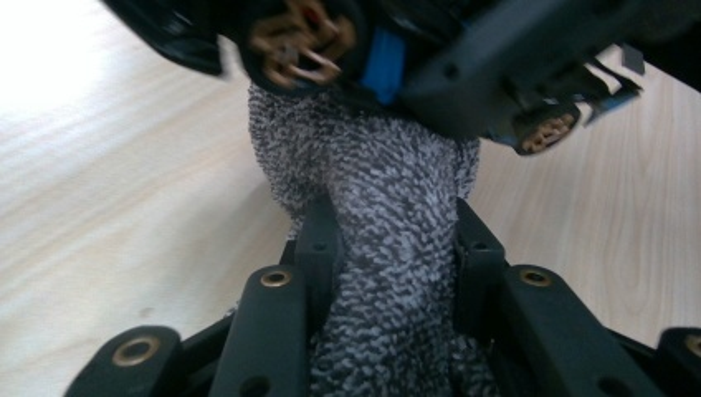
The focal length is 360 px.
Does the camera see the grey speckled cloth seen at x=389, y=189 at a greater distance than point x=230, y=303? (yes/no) no
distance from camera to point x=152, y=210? 131 millimetres
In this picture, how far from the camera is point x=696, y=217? 226 millimetres
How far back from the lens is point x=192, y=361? 63 millimetres
